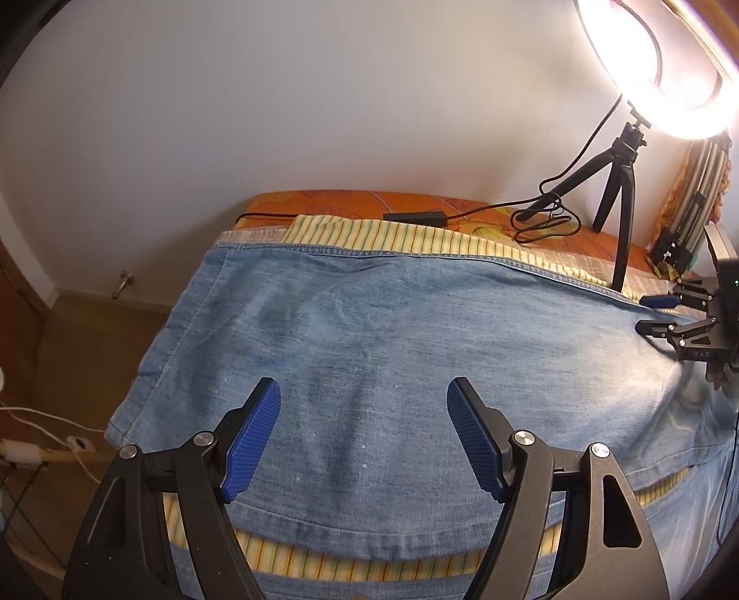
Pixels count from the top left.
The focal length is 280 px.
The camera is separated from point [177, 175] by 34.7 cm.
Of point [313, 543] and point [208, 390], the camera is closer to point [313, 543].
The distance from the camera to point [207, 416] minus the distance to point [397, 515] comes out to 3.2 cm.
Relative to the camera, point [451, 80] sits at a depth of 23.0 cm.
The estimated depth of point [347, 470] from the camera is 14.3 cm.
